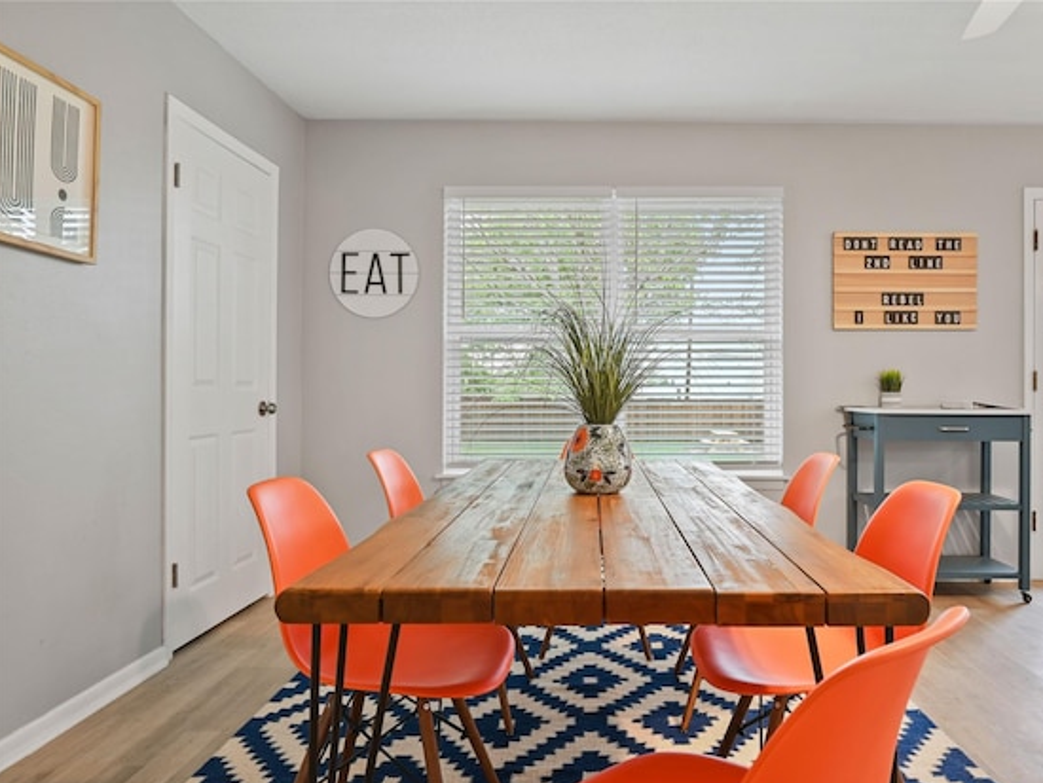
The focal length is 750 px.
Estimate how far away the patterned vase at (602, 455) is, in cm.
199.5
